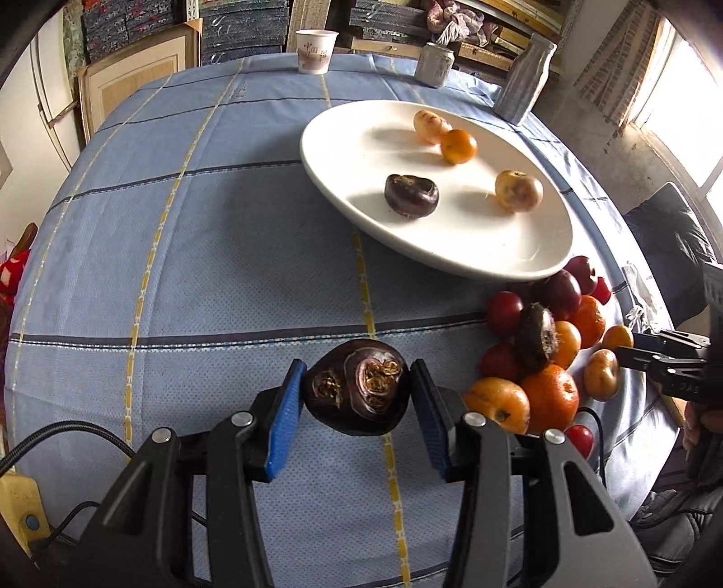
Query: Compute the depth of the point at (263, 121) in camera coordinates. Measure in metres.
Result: Estimated at 0.26m.
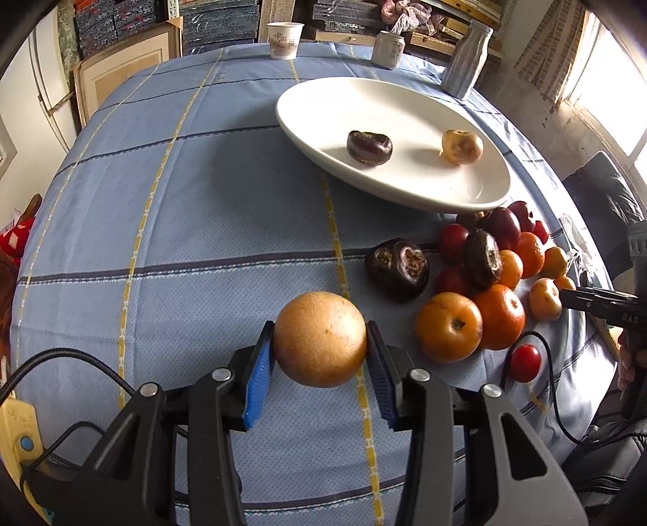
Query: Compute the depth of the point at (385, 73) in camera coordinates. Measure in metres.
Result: Estimated at 0.39m.
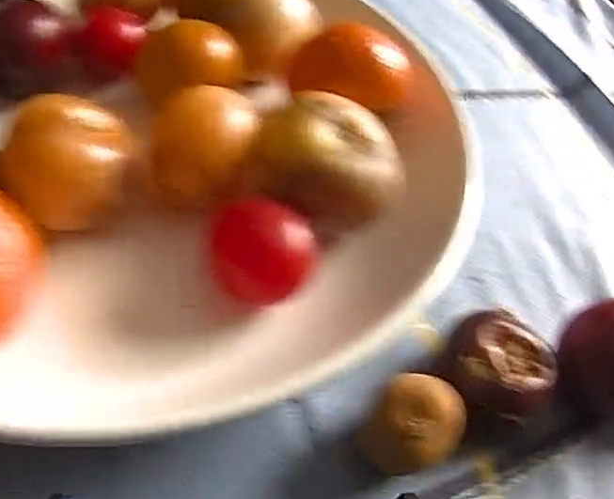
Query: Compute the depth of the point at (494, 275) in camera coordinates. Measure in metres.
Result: Estimated at 0.21m.
